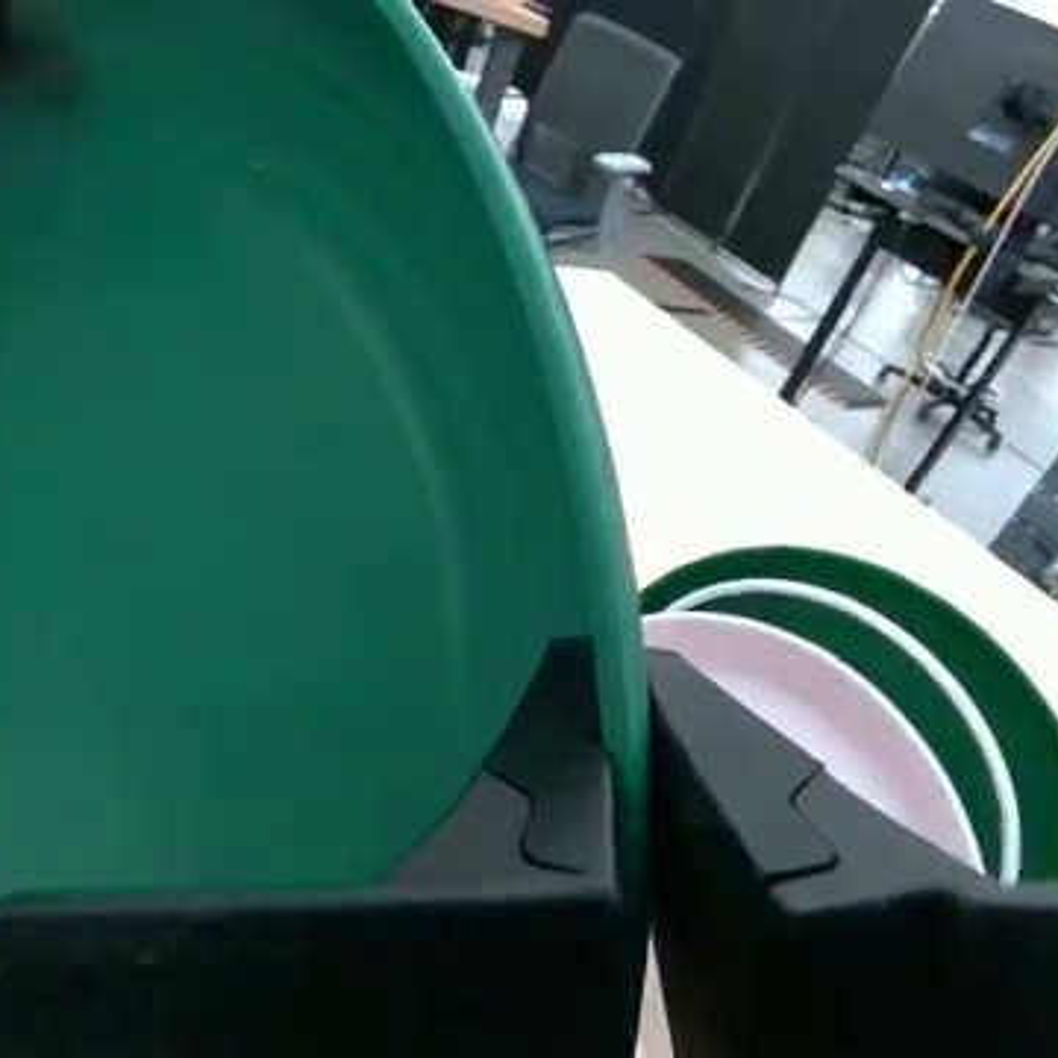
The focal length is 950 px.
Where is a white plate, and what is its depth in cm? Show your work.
Location: (794, 686)
Edges: (687, 612), (964, 811)
Size in the image = sqrt((964 - 687)^2 + (811 - 612)^2) = 341 px
True size: about 12.7 cm
Distance from the camera = focal length * true size / size in the image = 950 * 12.7 / 341 = 35.4 cm
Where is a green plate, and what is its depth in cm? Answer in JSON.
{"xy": [113, 545], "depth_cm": 15.1}
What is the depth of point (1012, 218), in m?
2.301
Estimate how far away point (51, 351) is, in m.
0.152
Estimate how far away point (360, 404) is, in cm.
13.0
